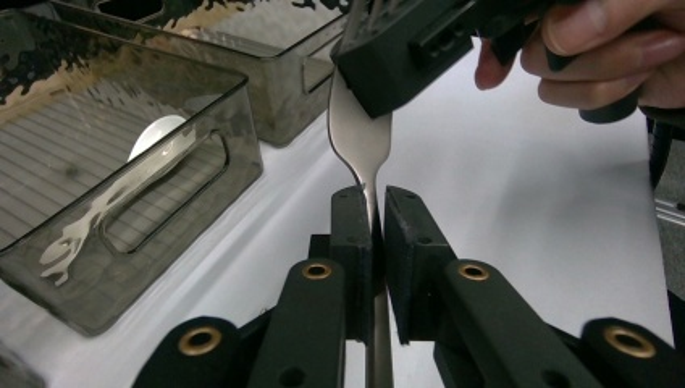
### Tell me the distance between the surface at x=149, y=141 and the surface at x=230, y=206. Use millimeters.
approximately 85 mm

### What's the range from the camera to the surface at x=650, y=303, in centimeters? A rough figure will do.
approximately 20 cm

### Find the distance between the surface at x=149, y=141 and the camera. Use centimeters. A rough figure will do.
approximately 26 cm

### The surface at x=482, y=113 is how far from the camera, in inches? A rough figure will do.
approximately 13 in

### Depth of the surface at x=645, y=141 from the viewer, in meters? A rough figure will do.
approximately 0.29 m

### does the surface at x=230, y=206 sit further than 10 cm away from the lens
yep

